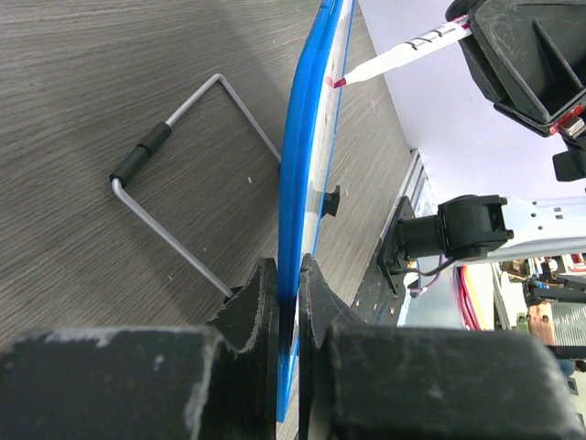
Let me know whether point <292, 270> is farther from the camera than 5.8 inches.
no
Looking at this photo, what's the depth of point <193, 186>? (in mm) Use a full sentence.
The z-distance from the camera to point <193, 186> is 247 millimetres.
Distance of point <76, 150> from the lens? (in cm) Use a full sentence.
Looking through the camera, point <76, 150> is about 18.5 centimetres away.
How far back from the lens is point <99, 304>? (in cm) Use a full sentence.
From where the picture was taken, point <99, 304> is about 18.2 centimetres away.
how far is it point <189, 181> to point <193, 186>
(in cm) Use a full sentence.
Point <189, 181> and point <193, 186> are 0.4 centimetres apart.
